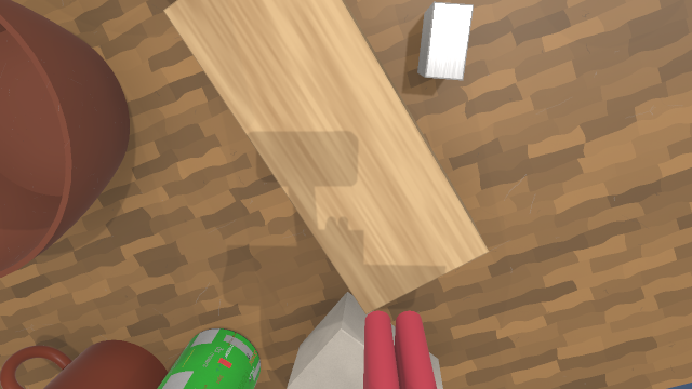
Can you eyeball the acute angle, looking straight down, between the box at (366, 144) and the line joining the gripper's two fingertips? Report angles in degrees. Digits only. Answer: 58
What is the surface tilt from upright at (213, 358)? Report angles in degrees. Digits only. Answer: 0
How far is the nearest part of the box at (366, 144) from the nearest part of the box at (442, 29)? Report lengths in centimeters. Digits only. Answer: 2
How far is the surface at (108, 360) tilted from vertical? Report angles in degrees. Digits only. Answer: 1
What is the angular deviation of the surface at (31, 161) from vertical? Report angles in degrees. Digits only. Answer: 90
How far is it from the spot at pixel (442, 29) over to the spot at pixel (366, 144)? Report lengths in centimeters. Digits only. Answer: 8
